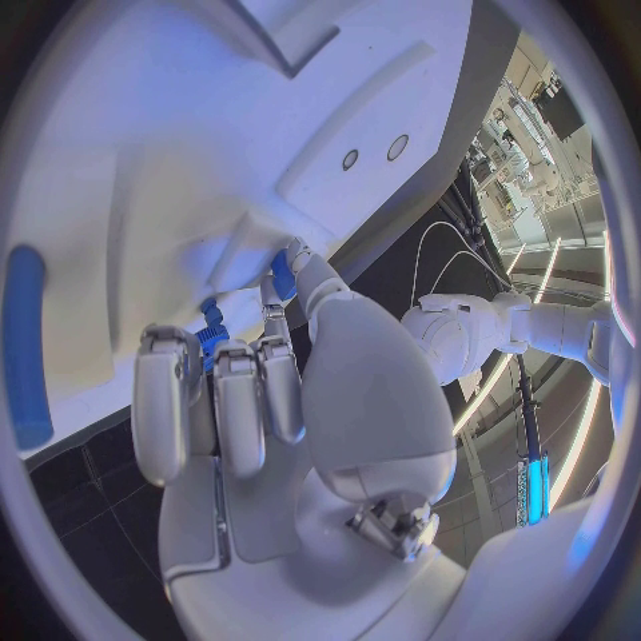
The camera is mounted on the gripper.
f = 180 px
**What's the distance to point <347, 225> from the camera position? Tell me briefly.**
The range from the camera to point <347, 225> is 6.6 inches.

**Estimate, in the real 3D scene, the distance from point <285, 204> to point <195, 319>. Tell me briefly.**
Taking depth into account, point <285, 204> and point <195, 319> are 4.1 inches apart.

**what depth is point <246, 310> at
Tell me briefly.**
The z-distance from the camera to point <246, 310> is 7.7 inches.

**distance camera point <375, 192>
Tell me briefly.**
The camera is separated from point <375, 192> by 5.9 inches.

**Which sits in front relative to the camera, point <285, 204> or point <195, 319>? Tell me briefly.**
The nearer to the camera, of point <285, 204> and point <195, 319>, is point <285, 204>.

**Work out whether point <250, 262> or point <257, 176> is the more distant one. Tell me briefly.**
Of point <250, 262> and point <257, 176>, the camera is farther from point <250, 262>.

